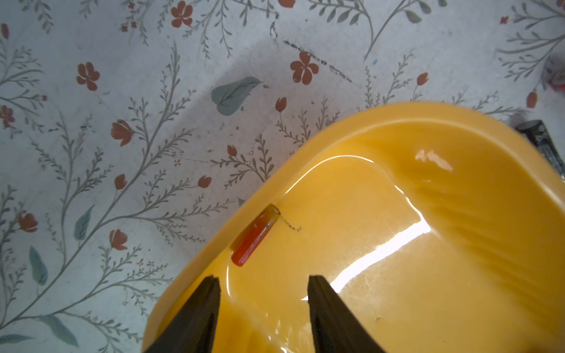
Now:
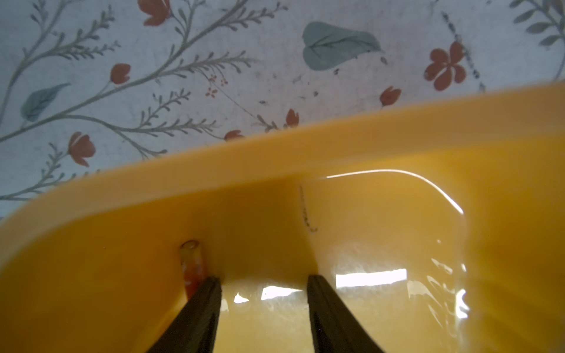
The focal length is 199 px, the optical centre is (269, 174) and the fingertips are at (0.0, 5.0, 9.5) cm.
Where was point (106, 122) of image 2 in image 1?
[125, 215]
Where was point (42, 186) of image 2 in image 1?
[106, 276]
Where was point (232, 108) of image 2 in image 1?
[194, 164]
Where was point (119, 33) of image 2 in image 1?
[109, 159]
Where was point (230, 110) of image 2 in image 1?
[193, 166]
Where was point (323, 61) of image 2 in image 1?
[231, 107]
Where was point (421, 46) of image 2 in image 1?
[283, 66]
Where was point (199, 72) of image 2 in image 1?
[164, 154]
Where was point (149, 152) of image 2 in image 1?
[158, 219]
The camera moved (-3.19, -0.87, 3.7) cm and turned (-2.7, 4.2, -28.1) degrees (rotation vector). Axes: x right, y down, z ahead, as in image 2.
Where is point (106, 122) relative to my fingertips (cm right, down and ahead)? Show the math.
Match in image 1: (125, 215)
Lens distortion: small
Corrected for the turn = (125, 215) rotated by (2.7, -4.2, 28.1) degrees = (102, 127)
Disparity in y = 127 - 122 = 5 px, too small to triangulate
Depth by eye ≈ 9.5 cm
Right of the camera ≈ -7.8 cm
Down from the camera ≈ -2.3 cm
Offset = (right, down, depth) - fingertips = (-7.8, -2.3, 9.5) - (0.0, 5.0, 9.5) = (-7.8, -7.3, 0.0) cm
Would closing now pinch that exact spot? no
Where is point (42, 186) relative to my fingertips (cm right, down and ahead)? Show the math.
Match in image 1: (106, 276)
Lens distortion: small, but non-square pixels can throw off triangulation
Depth by eye ≈ 10.3 cm
Right of the camera = (x - centre x) · depth / focal length = (42 - 269) · 10.3 / 199 = -11.7 cm
Down from the camera = (y - centre y) · depth / focal length = (186 - 174) · 10.3 / 199 = 0.6 cm
Offset = (right, down, depth) - fingertips = (-11.7, 0.6, 10.3) - (0.0, 5.0, 9.5) = (-11.7, -4.4, 0.8) cm
Would closing now pinch that exact spot? no
